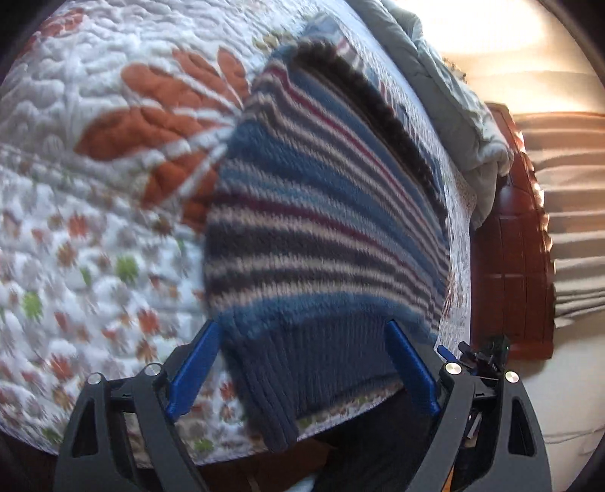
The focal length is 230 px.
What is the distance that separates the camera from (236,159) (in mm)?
121

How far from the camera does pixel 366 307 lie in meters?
0.218

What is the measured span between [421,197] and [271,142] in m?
0.321

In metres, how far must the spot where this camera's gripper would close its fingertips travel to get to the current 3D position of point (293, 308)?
0.022

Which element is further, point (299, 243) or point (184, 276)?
point (299, 243)

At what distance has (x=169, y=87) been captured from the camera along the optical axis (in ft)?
0.304

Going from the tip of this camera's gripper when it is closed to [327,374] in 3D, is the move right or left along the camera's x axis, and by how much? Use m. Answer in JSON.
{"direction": "right", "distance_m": 0.021}

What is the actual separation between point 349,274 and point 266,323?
0.093 metres

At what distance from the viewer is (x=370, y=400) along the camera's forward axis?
25.1 centimetres

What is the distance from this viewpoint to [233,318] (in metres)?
0.122

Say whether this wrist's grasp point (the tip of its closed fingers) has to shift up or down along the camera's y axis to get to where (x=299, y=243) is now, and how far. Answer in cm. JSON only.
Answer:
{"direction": "up", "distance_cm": 4.5}

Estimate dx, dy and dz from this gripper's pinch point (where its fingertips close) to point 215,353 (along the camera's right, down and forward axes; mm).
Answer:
(-43, 13, -28)

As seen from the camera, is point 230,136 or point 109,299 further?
point 230,136

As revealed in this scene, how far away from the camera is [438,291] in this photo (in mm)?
401

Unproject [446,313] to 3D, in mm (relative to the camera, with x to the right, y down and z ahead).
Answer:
(380, 147, 513)

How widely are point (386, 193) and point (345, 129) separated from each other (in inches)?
3.67

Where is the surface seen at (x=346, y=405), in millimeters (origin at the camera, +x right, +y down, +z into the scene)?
(49, 162, 215)

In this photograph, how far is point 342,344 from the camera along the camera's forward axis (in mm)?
189

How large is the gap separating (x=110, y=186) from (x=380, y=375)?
0.983ft

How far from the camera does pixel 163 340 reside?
98 mm

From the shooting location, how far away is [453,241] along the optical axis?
0.611 metres

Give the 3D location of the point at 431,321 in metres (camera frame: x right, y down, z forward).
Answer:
(0.245, 0.120, 0.380)

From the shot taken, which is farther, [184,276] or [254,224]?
[254,224]

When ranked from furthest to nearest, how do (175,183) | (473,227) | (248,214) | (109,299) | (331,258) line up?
(473,227), (331,258), (248,214), (175,183), (109,299)

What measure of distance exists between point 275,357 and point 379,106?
12.33 inches

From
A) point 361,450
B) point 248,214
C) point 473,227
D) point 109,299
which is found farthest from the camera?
point 473,227

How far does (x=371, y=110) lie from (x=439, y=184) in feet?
1.095
